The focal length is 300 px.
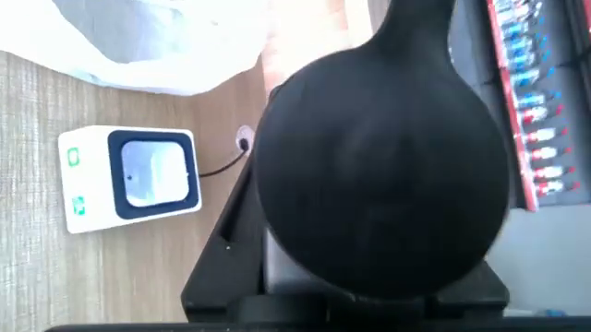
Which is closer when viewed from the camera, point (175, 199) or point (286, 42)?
point (175, 199)

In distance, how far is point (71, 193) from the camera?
27.8 centimetres

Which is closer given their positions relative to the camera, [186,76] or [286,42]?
[186,76]

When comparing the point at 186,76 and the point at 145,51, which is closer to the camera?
the point at 186,76

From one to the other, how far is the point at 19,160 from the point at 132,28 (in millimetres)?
203

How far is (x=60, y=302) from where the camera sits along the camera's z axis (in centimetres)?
27.6

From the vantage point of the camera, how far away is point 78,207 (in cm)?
27.5

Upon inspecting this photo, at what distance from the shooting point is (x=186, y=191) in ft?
1.096

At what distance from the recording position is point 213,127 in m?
0.485

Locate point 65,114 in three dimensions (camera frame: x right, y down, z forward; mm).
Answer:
(-228, -50, 298)

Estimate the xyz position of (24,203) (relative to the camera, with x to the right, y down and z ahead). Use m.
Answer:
(-0.237, 0.034, 0.263)

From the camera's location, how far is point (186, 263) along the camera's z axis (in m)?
0.404

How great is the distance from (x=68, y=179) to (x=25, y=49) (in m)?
0.117

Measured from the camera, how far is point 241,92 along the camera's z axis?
56.2 cm

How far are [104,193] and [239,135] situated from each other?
293mm

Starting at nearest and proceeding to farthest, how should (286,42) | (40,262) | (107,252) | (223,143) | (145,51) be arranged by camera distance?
(40,262)
(107,252)
(145,51)
(223,143)
(286,42)

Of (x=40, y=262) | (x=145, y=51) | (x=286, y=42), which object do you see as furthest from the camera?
(x=286, y=42)

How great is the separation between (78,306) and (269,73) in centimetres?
50.3

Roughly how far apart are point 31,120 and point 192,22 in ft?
0.880

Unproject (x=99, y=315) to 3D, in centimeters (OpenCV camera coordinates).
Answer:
(-19.6, 15.1, 30.1)

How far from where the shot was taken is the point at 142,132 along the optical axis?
29.9cm

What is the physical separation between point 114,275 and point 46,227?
0.084m

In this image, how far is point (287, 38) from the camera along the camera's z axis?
61.9cm
